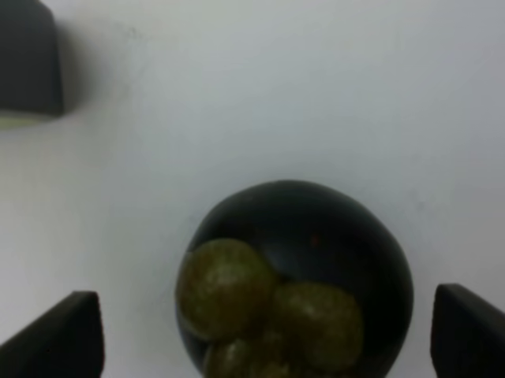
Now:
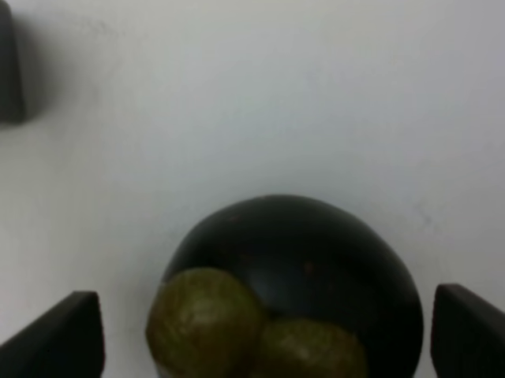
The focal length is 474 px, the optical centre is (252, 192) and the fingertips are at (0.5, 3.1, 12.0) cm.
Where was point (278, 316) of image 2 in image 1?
[288, 280]
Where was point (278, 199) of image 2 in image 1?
[287, 184]
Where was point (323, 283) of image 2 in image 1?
[324, 254]
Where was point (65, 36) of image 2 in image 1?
[100, 40]
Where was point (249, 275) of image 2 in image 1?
[263, 246]
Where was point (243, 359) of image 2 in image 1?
[255, 318]
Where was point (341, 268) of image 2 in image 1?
[340, 242]
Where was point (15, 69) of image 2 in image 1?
[56, 69]
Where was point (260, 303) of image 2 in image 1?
[273, 269]
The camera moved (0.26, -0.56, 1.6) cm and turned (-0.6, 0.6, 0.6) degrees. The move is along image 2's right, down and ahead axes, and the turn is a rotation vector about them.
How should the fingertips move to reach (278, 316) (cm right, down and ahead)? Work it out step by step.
In image 1: (288, 280)
Lens distortion: small
Without the rotation = (288, 280) rotated by (0.6, -0.6, -0.6) degrees = (284, 274)
Disparity in y = 274 - 316 = -42 px
Pixels from centre = 274 - 192 = 82 px
Depth = (focal length × move down - pixels from centre × move ahead) / disparity = (474 × (-0.56) - 82 × 1.6) / (-42) = (-265.44 - 131.2) / (-42) = -396.64 / (-42) = 9.4 cm
Right of the camera = (x - centre x) × depth / focal length = (278 - 252) × 9.4 / 474 = 0.5 cm
Down from the camera = (y - centre y) × depth / focal length = (316 - 192) × 9.4 / 474 = 2.5 cm
From the fingertips = (right, down, depth) - fingertips = (0.5, 2.5, 9.4) - (0.5, 3.1, 12.0) = (0.0, -0.6, -2.6) cm
Between the fingers? maybe
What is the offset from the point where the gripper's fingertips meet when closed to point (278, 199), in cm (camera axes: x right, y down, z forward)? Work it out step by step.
In image 1: (287, 184)
Lens distortion: small
Without the rotation = (287, 184) rotated by (0.6, -0.6, -0.6) degrees = (282, 179)
Disparity in y = 179 - 199 = -20 px
Pixels from centre = 179 - 192 = -13 px
Depth = (focal length × move down - pixels from centre × move ahead) / disparity = (474 × (-0.56) - (-13) × 1.6) / (-20) = (-265.44 - (-20.8)) / (-20) = -244.64 / (-20) = 12.2 cm
Right of the camera = (x - centre x) × depth / focal length = (278 - 252) × 12.2 / 474 = 0.7 cm
Down from the camera = (y - centre y) × depth / focal length = (199 - 192) × 12.2 / 474 = 0.2 cm
From the fingertips = (right, down, depth) - fingertips = (0.7, 0.2, 12.2) - (0.5, 3.1, 12.0) = (0.2, -2.9, 0.2) cm
Between the fingers? no
